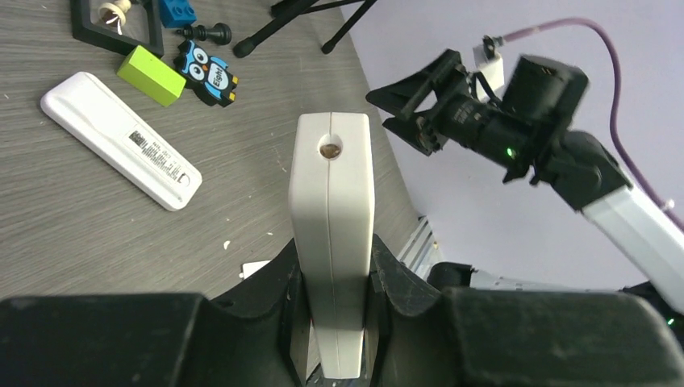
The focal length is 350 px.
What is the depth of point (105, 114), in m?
0.279
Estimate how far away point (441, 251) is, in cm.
85.6
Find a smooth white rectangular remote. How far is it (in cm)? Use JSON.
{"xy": [79, 104], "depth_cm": 26.7}
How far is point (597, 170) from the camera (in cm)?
34.9
